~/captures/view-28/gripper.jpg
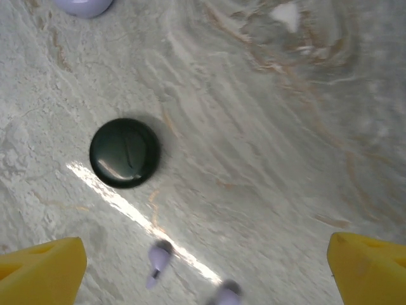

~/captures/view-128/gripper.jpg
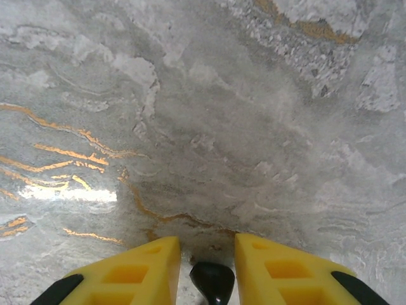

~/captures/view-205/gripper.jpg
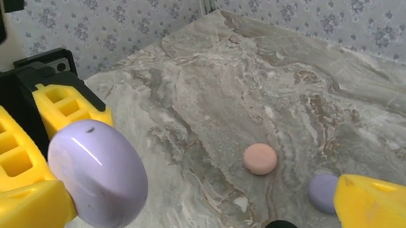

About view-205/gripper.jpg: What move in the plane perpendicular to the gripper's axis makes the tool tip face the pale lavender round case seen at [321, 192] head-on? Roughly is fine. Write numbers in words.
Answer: right: one hundred fifty-five millimetres and down: one hundred ninety-two millimetres
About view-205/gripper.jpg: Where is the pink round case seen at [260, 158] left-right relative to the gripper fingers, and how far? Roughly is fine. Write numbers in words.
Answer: right: ninety millimetres
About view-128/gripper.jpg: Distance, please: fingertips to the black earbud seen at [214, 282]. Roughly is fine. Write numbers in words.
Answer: twelve millimetres
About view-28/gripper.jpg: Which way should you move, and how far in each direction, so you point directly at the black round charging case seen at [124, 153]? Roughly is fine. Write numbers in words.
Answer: left: fifty-three millimetres and up: one millimetre
